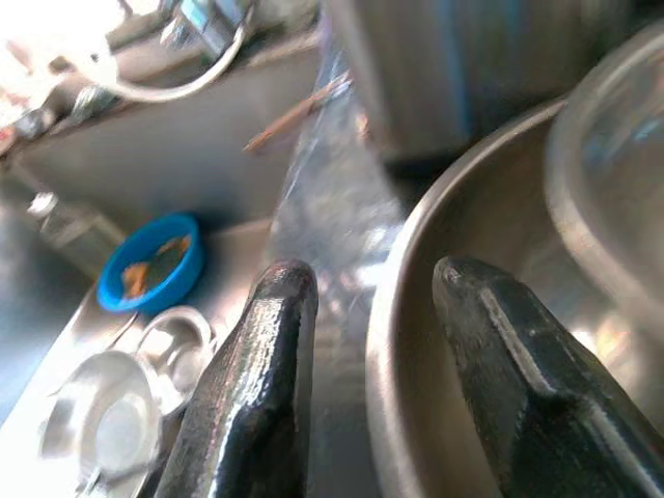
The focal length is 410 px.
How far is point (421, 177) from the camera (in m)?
0.198
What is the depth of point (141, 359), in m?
0.445
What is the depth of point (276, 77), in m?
0.432
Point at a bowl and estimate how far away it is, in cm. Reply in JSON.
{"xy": [143, 243], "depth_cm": 62.4}
